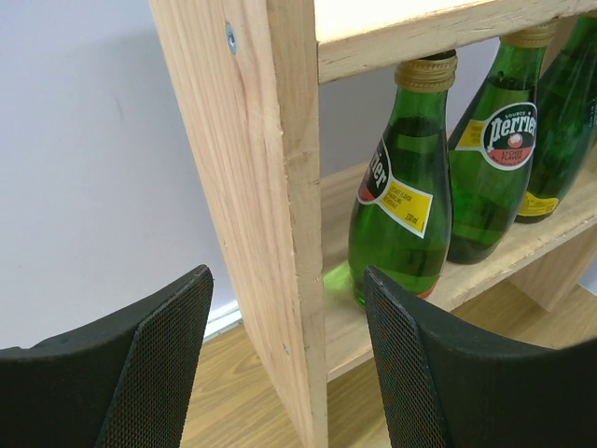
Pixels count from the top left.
How much distance separates the camera from the surface at (514, 333)? Measure in cm. -> 49.5 centimeters.
distance the surface at (256, 162) and the surface at (306, 17)
Measure in cm. -> 6.6 centimeters.
Tell me how far into the scene the surface at (558, 118) sits, measured from the camera. Measure in cm. -> 28.5 centimeters.
Guess how far the surface at (306, 17) is from the lens. Measure in cm. -> 10.1 centimeters.
Measure the straight-line distance from the surface at (554, 105) to the surface at (558, 118). Measure in cm. -> 1.0 centimeters.
Compute the depth of the surface at (41, 217) in camera coordinates. Measure in cm. -> 34.9 centimeters.
camera to the surface at (256, 162) distance pls
Measure in cm. -> 15.6 centimeters.
Is the surface at (554, 105) or the surface at (205, 255) the nearer one? -> The surface at (554, 105).
